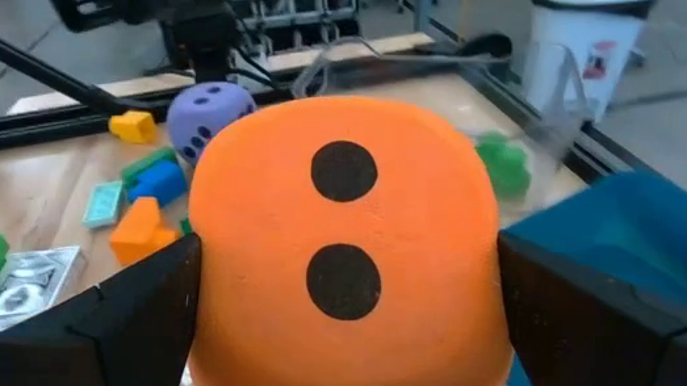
Question for the scene: gripper goes 20 inches ahead in its facing direction — is the blue brick at pixel (162, 181) still beyond it?

nope

Question for the scene: gripper goes 30 inches ahead in its facing direction — is the small green brick at pixel (164, 154) still beyond it?

nope

Where does the small green brick at pixel (164, 154) sit, left or right, with respect to the gripper? Answer in a sentence.

For the small green brick at pixel (164, 154), it's left.

Wrist camera view: which way, up or down, to aim the gripper at the orange dotted die at pixel (346, 212)? Answer in a sentence.

Camera frame says up.

